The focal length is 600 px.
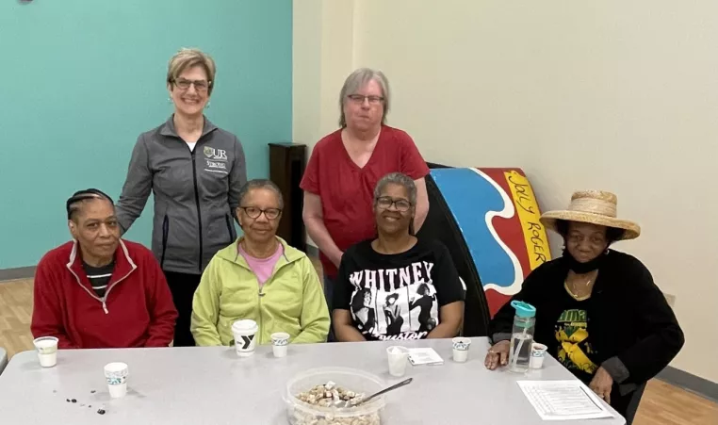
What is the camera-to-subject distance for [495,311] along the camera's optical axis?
3100mm

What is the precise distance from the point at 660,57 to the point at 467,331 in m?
1.69

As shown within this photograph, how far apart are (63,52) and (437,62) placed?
2766 millimetres

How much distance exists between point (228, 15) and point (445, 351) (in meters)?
4.12

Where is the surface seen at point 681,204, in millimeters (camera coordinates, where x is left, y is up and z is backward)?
(-1607, 42, -3000)

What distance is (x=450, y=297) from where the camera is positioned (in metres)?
2.10

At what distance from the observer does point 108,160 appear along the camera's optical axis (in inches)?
189

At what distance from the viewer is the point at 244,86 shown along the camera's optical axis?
5293 mm

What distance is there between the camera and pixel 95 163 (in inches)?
187

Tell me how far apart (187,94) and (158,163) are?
28 cm

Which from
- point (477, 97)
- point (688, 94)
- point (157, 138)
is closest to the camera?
point (157, 138)

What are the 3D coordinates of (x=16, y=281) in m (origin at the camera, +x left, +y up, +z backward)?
(2.61, -0.52, -4.59)

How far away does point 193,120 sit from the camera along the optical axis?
2.32 metres

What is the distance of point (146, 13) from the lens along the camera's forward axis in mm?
4738

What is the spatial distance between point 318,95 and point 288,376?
388cm

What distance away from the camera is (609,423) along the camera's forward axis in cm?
146

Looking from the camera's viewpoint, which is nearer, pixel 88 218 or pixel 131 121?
pixel 88 218

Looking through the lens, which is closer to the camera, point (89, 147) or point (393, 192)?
point (393, 192)

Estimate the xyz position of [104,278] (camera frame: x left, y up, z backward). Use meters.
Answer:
(0.84, -0.22, -1.98)

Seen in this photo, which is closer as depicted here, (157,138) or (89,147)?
(157,138)

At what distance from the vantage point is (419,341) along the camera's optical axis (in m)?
1.91

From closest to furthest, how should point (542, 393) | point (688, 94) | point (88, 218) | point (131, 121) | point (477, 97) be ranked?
1. point (542, 393)
2. point (88, 218)
3. point (688, 94)
4. point (477, 97)
5. point (131, 121)

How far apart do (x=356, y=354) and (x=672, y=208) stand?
6.79 feet
